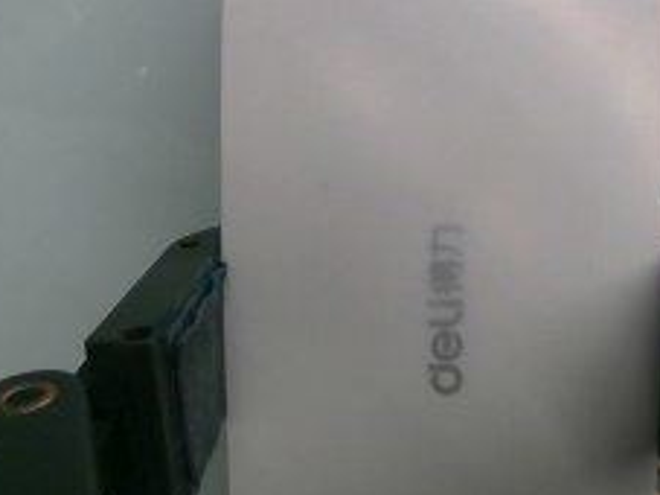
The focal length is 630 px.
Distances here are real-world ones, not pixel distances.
1. Now find how far the point at 187,476 is from the point at 649,394. A rough figure will do. Use a full sentence.
The estimated distance from the point at 187,476 to the point at 649,394 is 0.06 m.
2. How far off is the spot at 443,240 from the point at 582,400? A rough figure will do. Use a full sentence.
Going straight from the point at 582,400 to the spot at 443,240 covers 0.03 m.
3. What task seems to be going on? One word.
Grasping
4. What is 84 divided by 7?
It's 12
5. Report the depth value at the spot at 443,240. A rough figure will do. Use a full sentence.
The camera sees the spot at 443,240 at a depth of 0.09 m.
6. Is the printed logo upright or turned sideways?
Turned sideways
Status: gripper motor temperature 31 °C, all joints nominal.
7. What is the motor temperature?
The gripper motor temperature is 31 °C.
8. what is distance of the point at 376,243 to the camera
A rough figure will do. Use a full sentence.
The point at 376,243 has a depth from the camera of 0.09 m.
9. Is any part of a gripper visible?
Yes, at the left edge.
